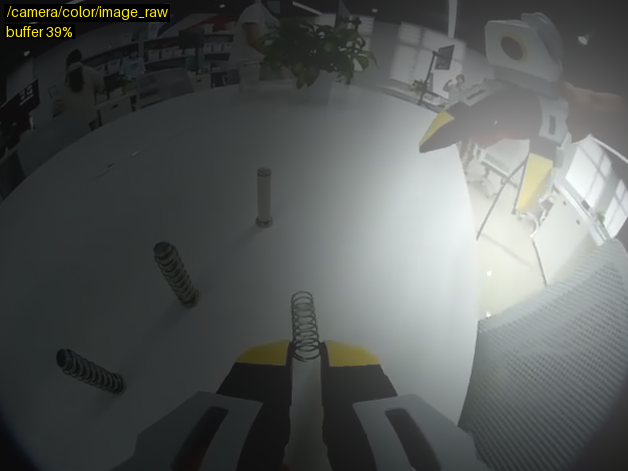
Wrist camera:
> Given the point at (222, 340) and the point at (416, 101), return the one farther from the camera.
the point at (416, 101)
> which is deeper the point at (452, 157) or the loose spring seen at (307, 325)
the point at (452, 157)
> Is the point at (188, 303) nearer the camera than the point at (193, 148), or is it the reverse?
the point at (188, 303)
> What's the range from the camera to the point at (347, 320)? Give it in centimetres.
15.4 cm
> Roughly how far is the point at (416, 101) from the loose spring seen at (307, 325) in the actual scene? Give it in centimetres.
322.5 cm
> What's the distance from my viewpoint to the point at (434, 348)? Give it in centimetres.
14.2 cm
